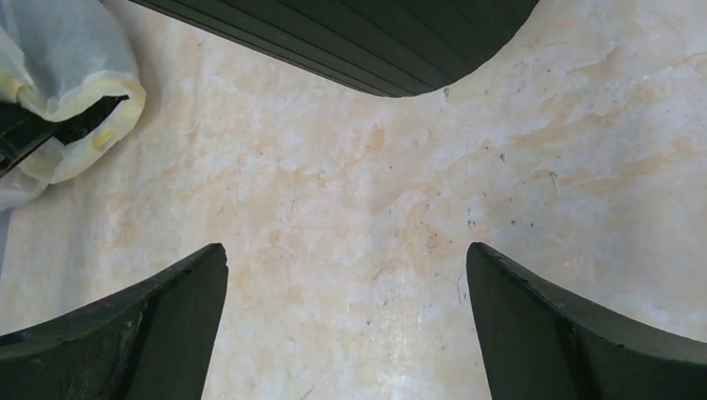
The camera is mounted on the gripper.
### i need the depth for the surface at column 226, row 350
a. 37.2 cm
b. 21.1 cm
a

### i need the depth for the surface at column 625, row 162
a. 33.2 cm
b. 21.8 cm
b

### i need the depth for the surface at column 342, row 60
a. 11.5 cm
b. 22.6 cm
b

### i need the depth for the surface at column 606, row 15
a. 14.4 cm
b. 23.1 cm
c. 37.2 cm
b

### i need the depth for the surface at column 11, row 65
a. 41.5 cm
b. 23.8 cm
a

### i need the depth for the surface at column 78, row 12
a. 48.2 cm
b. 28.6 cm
a

